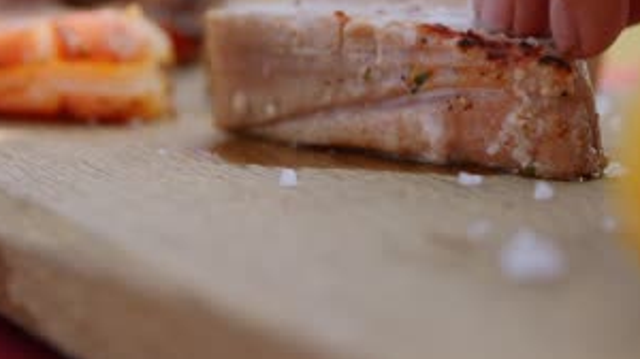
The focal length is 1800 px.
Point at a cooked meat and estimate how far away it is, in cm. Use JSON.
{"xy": [404, 86], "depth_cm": 40.0}
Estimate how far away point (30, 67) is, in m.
0.45
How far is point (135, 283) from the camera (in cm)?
30.1
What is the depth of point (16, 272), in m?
0.33
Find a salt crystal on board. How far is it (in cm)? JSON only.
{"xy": [532, 259], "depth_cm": 29.3}
